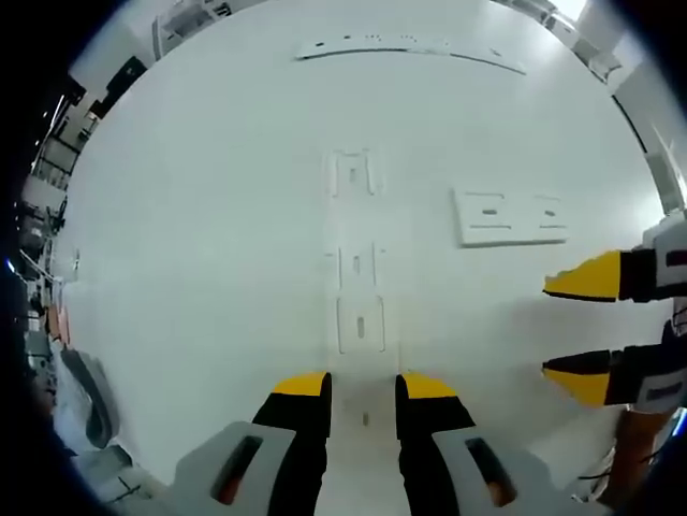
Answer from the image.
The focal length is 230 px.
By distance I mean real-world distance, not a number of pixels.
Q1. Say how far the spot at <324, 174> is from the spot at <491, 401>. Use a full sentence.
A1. The spot at <491, 401> lies at a distance from the spot at <324, 174> of about 20.2 centimeters.

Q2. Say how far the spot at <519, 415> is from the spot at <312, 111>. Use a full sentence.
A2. The spot at <312, 111> lies at a distance from the spot at <519, 415> of about 30.4 centimeters.

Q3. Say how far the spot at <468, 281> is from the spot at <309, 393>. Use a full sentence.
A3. The spot at <309, 393> lies at a distance from the spot at <468, 281> of about 11.3 centimeters.

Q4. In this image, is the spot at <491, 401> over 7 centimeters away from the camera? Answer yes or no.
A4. yes

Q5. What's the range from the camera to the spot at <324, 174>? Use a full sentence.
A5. The range from the camera to the spot at <324, 174> is 14.8 centimeters.

